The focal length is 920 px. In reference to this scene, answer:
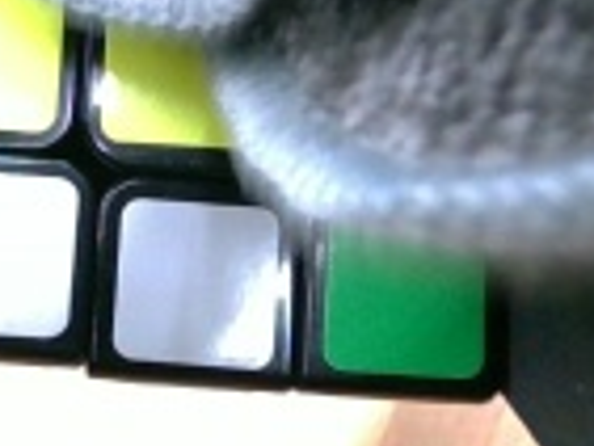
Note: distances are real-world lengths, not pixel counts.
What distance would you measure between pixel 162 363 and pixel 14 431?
155mm

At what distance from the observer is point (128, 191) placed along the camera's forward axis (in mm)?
86

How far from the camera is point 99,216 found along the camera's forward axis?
8.7 centimetres

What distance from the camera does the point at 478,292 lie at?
9.4cm

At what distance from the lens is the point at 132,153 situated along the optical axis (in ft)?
0.282

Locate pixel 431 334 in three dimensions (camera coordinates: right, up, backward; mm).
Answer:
(12, -10, -93)

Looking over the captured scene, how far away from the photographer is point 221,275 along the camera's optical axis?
89mm

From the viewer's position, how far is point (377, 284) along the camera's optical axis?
0.301 ft

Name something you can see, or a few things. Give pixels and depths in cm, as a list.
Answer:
- colour-tiled puzzle cube (99, 250): 8.7 cm

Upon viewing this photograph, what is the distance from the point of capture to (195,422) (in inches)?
8.55

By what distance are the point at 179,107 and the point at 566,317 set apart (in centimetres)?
3.8

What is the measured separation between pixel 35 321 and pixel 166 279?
0.013m

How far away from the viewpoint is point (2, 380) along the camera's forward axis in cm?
23.7

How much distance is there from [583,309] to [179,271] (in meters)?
0.035

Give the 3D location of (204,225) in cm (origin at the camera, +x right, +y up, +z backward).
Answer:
(-0.9, 0.0, -8.8)
